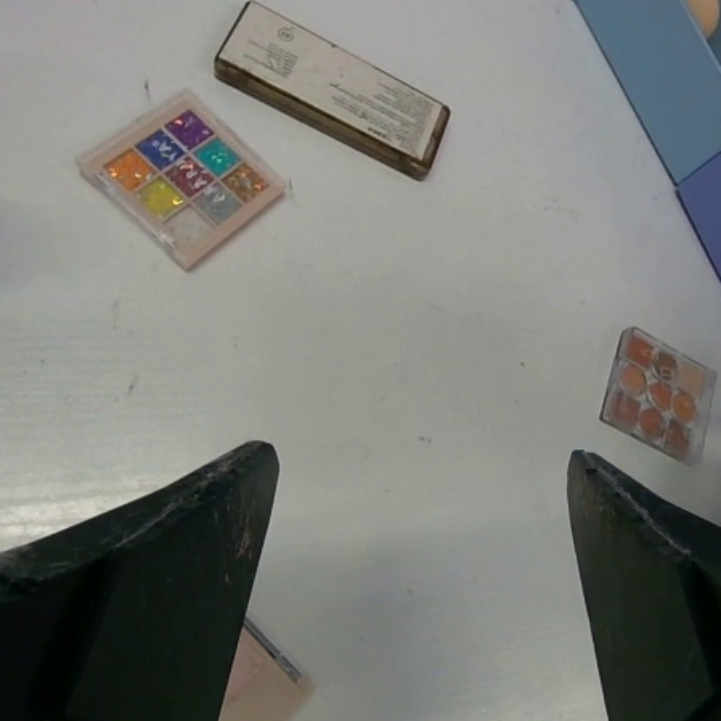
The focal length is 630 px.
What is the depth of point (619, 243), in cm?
42.3
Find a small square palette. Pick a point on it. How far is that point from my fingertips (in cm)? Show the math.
Where the fingertips would meet: pixel (417, 461), depth ≈ 14.9 cm
Small square palette: pixel (177, 169), depth ≈ 31.6 cm
Forward = object depth - fingertip depth = 31.6 - 14.9 = 16.7 cm
Right of the fingertips ≈ -12.8 cm
Down from the fingertips ≈ -12.9 cm
Distance = sqrt(forward^2 + right^2 + down^2) = sqrt(16.7^2 + (-12.8)^2 + (-12.9)^2) = 24.7 cm
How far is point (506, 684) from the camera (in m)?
0.319
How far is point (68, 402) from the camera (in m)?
0.276
